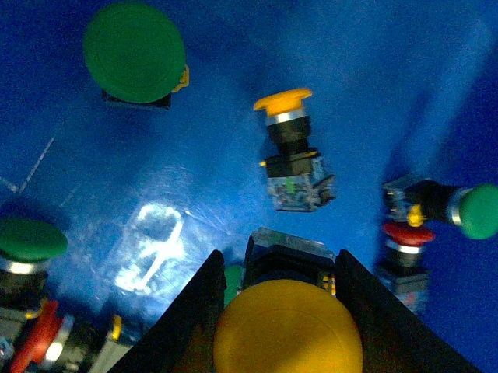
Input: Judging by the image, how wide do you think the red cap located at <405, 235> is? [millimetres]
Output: Approximately 14mm.
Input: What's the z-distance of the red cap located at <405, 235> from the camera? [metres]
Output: Its depth is about 0.236m.
